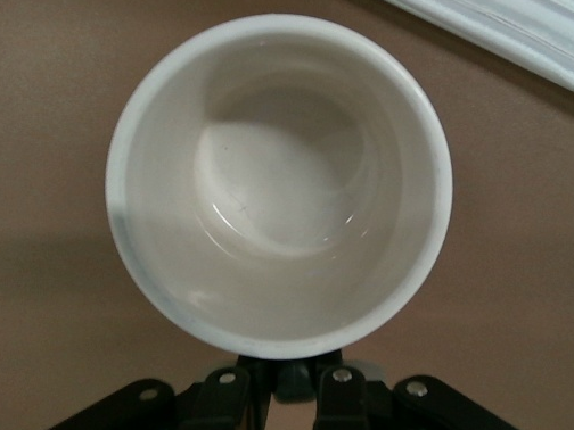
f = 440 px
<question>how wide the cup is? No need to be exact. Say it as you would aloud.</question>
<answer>ten centimetres</answer>
